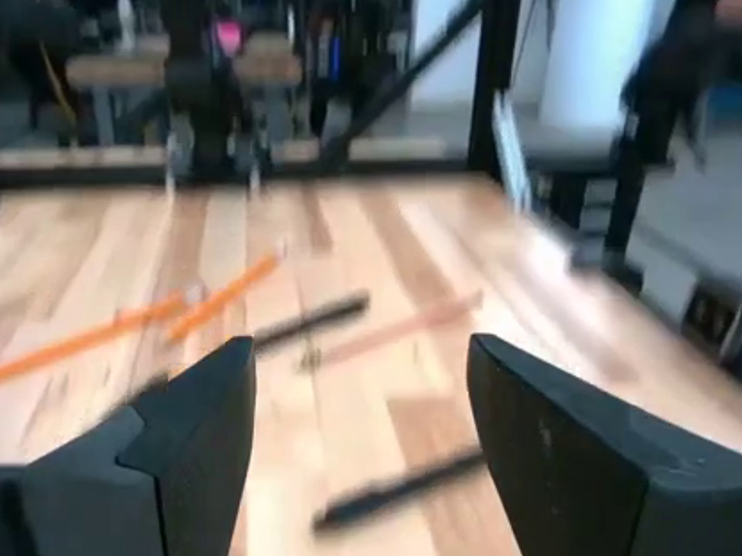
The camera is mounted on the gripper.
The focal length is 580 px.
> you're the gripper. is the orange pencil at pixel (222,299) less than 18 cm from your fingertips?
no
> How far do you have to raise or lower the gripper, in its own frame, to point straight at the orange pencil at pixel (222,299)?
down by 13.9 cm
